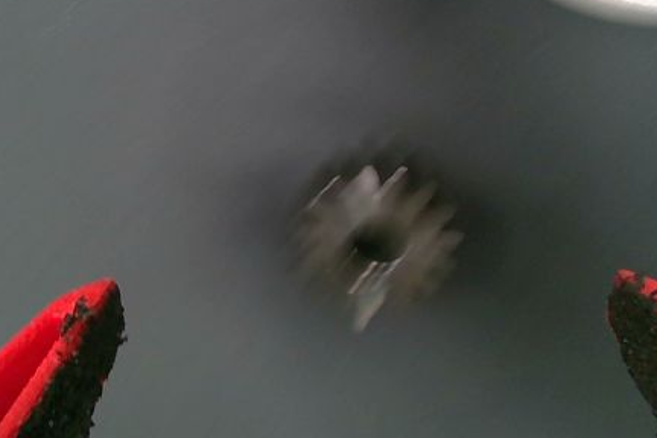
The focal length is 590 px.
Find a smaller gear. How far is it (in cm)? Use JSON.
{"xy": [390, 262], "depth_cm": 16.9}
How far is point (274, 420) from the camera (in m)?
0.20
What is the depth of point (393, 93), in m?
0.15
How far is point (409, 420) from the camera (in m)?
0.19
